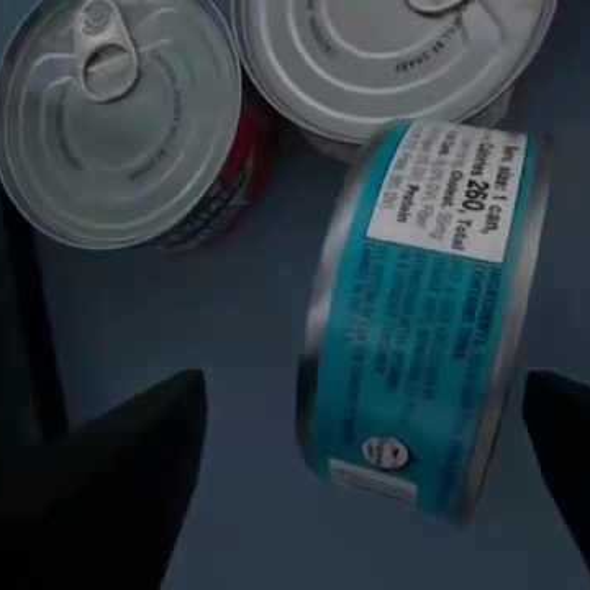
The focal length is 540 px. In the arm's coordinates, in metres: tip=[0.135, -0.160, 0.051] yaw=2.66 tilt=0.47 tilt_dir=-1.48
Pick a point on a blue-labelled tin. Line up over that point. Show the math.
Blue-labelled tin: pixel (422, 320)
Where the gripper would land: (373, 387)
Error right in the image: about 0.011 m
Error up in the image: about 0.014 m
Image right, in the arm's axes = (cos(yaw), sin(yaw)) = (cos(2.66), sin(2.66)) = (-0.886, 0.463)
Image up, in the arm's axes = (-sin(yaw), cos(yaw)) = (-0.463, -0.886)
Move = error right * image right + error up * image up = 0.011 * (-0.886, 0.463) + 0.014 * (-0.463, -0.886) = (-0.016, -0.007) m
Goal = tip + move = (0.135, -0.160) + (-0.016, -0.007) = (0.119, -0.167) m
Length of the move = sqrt((-0.016)^2 + (-0.007)^2) = 0.017 m
Lined up already (within 0.02 m)? 0.017 < 0.02, so yes
